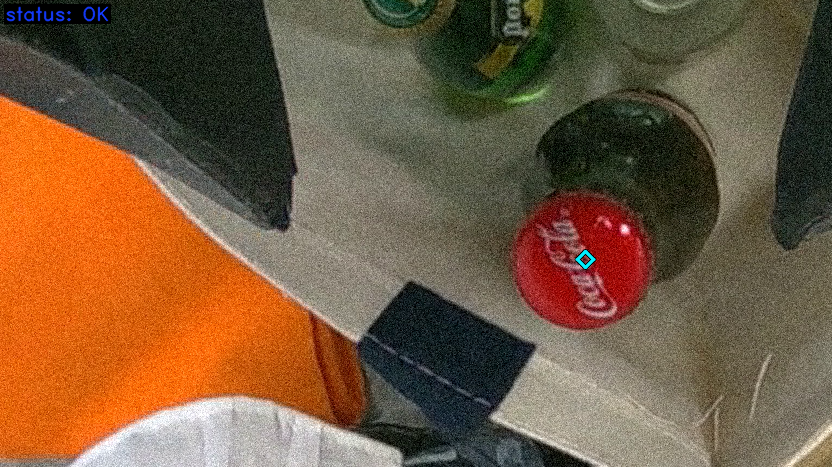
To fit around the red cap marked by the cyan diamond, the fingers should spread 2.7cm.
